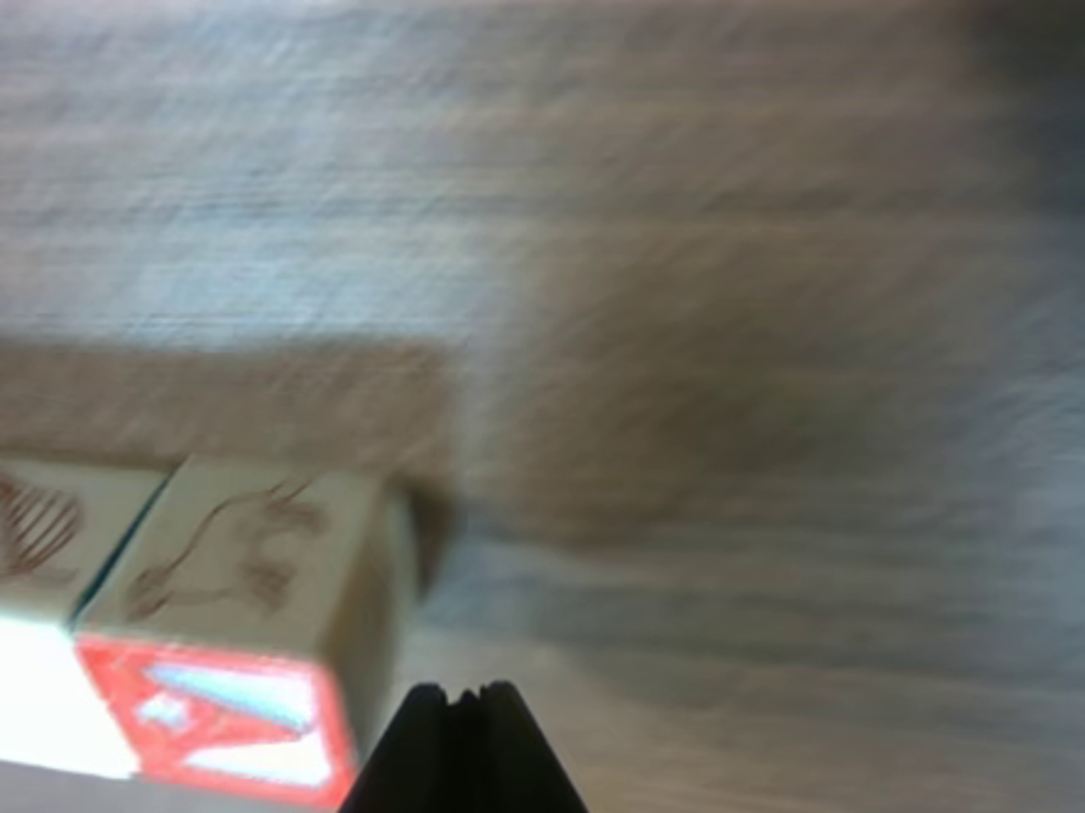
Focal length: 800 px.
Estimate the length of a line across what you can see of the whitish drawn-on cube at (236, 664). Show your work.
Real size ≈ 4.0 cm
Edge pixels: (215, 786), (271, 465)
Size in pixels = √((271 − 215)² + (786 − 465)²) = 326 px
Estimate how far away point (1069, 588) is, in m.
0.093
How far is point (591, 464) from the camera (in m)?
0.095
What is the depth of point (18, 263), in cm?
9.2
